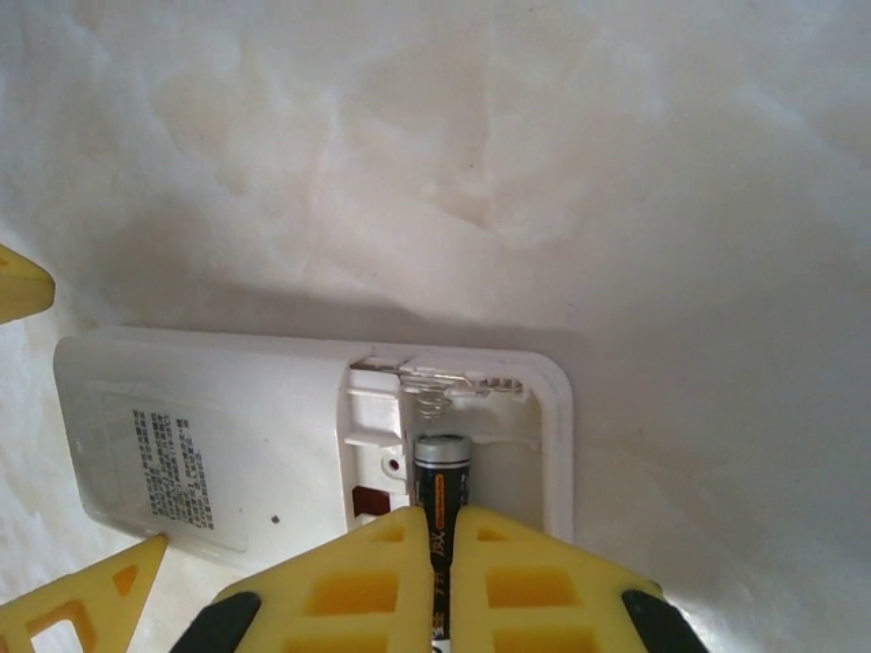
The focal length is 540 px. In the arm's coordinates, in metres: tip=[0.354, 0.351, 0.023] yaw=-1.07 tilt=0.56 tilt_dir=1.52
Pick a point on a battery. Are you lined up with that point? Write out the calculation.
Battery: pixel (441, 471)
Where the gripper would land: (467, 505)
Error right in the image ≈ 0.000 m
Error up in the image ≈ 0.012 m
Image right, in the arm's axes = (cos(yaw), sin(yaw)) = (cos(-1.07), sin(-1.07)) = (0.480, -0.877)
Image up, in the arm's axes = (-sin(yaw), cos(yaw)) = (0.877, 0.480)
Move = error right × image right + error up × image up = 0.000 × (0.480, -0.877) + 0.012 × (0.877, 0.480) = (0.011, 0.006) m
Target = tip + move = (0.354, 0.351) + (0.011, 0.006) = (0.365, 0.357) m
Distance to move = √(0.011² + 0.006²) = 0.013 m
Lined up (within 0.02 m)? 0.013 < 0.02, so yes
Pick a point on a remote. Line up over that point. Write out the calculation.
Remote: pixel (206, 423)
Where the gripper would land: (467, 505)
Error right in the image ≈ -0.050 m
Error up in the image ≈ 0.015 m
Image right, in the arm's axes = (cos(yaw), sin(yaw)) = (cos(-1.07), sin(-1.07)) = (0.480, -0.877)
Image up, in the arm's axes = (-sin(yaw), cos(yaw)) = (0.877, 0.480)
Move = error right × image right + error up × image up = -0.050 × (0.480, -0.877) + 0.015 × (0.877, 0.480) = (-0.011, 0.051) m
Target = tip + move = (0.354, 0.351) + (-0.011, 0.051) = (0.343, 0.402) m
Distance to move = √((-0.011)² + 0.051²) = 0.052 m
Lined up to begin with (within 0.02 m)? 0.052 ≥ 0.02, so no
